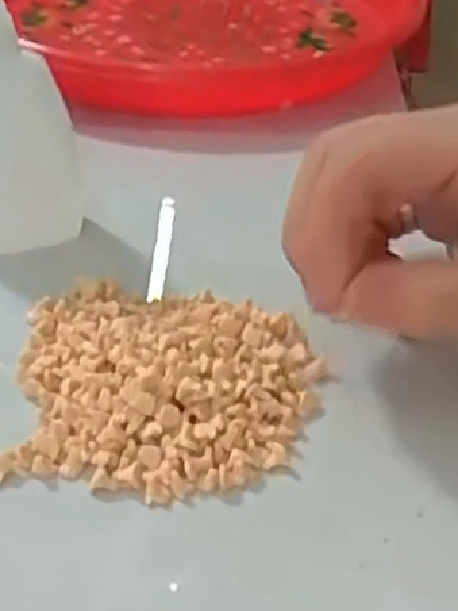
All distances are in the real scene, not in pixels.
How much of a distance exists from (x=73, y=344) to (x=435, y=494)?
0.367ft

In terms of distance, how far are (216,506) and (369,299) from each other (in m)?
0.07

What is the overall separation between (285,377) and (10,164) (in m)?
0.12

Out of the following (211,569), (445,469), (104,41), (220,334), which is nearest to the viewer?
(211,569)

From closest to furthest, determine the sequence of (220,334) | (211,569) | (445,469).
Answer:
(211,569)
(445,469)
(220,334)

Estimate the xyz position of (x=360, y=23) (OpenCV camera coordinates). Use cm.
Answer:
(7.0, -14.8, 47.9)

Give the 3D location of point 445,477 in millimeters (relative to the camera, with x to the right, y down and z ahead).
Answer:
(58, 46, 237)

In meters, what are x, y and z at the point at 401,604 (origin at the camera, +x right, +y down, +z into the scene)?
(0.041, 0.071, 0.210)

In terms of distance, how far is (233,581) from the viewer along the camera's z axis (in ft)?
0.70

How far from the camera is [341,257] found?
0.754 ft

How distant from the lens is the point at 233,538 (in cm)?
22.3

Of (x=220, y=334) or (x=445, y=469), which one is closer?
(x=445, y=469)

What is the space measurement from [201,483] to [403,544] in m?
0.05

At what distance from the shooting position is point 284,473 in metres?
0.24

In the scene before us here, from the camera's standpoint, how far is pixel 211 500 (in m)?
0.23

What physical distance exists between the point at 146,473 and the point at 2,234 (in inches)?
4.61

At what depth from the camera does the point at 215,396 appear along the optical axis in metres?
0.25

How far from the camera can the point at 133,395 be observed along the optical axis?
24.2 centimetres

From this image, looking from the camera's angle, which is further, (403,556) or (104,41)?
(104,41)

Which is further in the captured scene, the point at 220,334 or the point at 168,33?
the point at 168,33

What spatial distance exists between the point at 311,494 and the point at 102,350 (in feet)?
0.23

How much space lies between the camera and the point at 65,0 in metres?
0.49

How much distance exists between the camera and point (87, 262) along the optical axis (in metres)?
0.32
